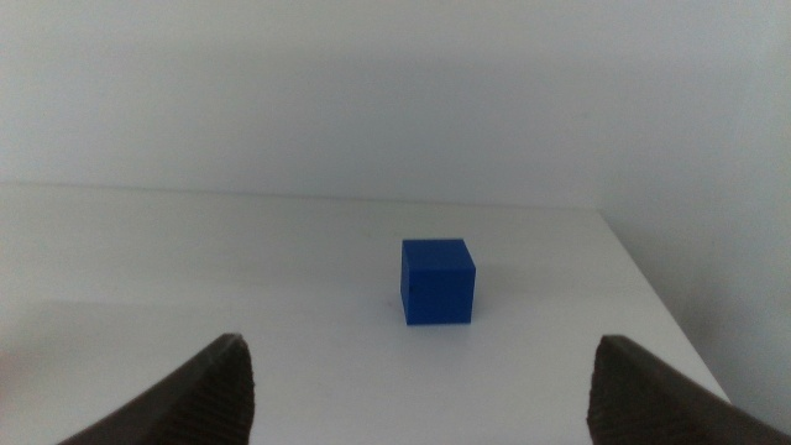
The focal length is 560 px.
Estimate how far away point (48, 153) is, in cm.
67.4
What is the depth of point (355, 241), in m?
0.569
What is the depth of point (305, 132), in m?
0.643
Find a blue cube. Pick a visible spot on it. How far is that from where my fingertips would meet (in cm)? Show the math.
Where the fingertips would meet: at (421, 376), depth ≈ 11.9 cm
Blue cube: at (438, 266), depth ≈ 41.6 cm
Forward = object depth − fingertip depth = 41.6 − 11.9 = 29.7 cm
Right of the fingertips ≈ 3.1 cm
Down from the fingertips ≈ -0.1 cm
Total distance = √(forward² + right² + down²) = √(29.7² + 3.1² + (-0.1)²) = 29.9 cm
